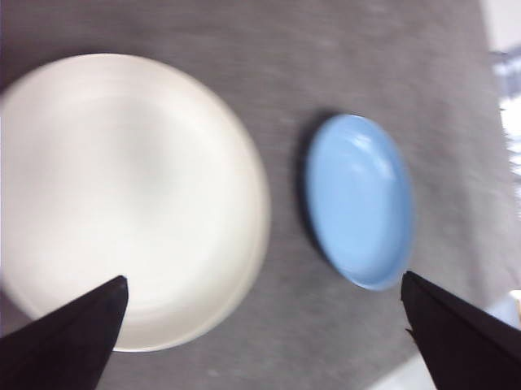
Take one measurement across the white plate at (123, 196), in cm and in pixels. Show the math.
Actual size ≈ 20.3 cm
Edges: (135, 57), (135, 351)
Apparent size = 351 − 57 = 294 px
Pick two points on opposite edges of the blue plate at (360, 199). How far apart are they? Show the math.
Actual size ≈ 19.3 cm
Edges: (354, 115), (354, 283)
Apparent size = 283 − 115 = 168 px
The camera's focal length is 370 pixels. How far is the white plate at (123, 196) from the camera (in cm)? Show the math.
Depth = focal length × actual size / apparent size = 370 × 20.3 / 294 = 25.5 cm
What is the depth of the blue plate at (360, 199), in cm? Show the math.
Depth = focal length × actual size / apparent size = 370 × 19.3 / 168 = 42.5 cm
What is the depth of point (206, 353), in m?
0.298
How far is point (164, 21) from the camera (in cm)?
31.7
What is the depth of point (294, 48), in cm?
42.2
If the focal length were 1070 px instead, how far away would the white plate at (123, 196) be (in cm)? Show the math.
Depth = focal length × actual size / apparent size = 1070 × 20.3 / 294 = 73.9 cm
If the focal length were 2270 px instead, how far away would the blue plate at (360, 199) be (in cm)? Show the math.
Depth = focal length × actual size / apparent size = 2270 × 19.3 / 168 = 260.8 cm
